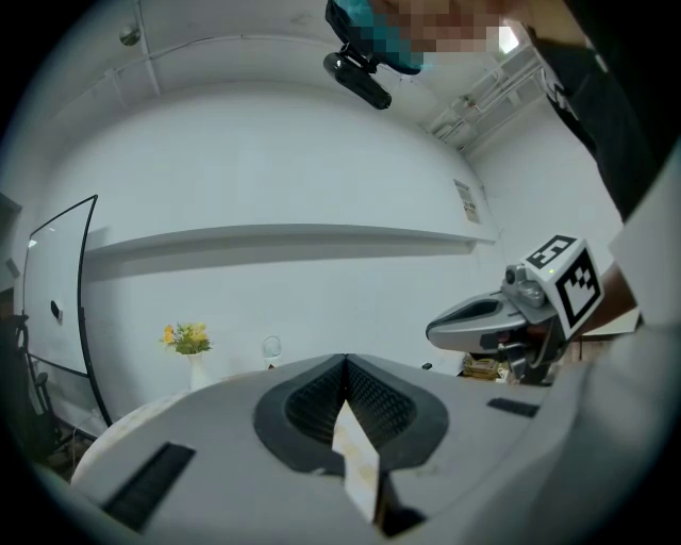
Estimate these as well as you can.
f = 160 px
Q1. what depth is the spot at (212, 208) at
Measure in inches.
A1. Its depth is about 25.6 inches.

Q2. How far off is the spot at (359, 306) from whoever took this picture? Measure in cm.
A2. The spot at (359, 306) sits about 101.1 centimetres away.

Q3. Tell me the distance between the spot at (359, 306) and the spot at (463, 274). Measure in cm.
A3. Around 131.4 centimetres, point to point.

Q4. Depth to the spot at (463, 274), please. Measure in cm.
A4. Depth: 150.8 centimetres.

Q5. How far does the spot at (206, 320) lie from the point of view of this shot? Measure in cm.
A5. About 68.7 centimetres from the camera.

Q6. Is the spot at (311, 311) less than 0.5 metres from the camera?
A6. no

